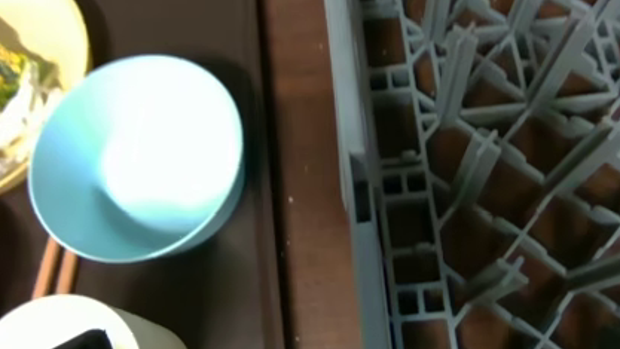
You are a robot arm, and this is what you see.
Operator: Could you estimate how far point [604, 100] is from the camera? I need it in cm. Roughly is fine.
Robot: Looks like 27 cm.
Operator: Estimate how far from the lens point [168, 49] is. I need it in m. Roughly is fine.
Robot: Around 0.34 m.
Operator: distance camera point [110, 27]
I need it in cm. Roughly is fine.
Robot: Around 36 cm.
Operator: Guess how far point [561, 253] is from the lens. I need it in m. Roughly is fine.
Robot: I'd estimate 0.25 m.
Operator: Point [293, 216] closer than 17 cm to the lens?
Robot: no
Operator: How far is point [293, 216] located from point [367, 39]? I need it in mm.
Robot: About 124 mm.
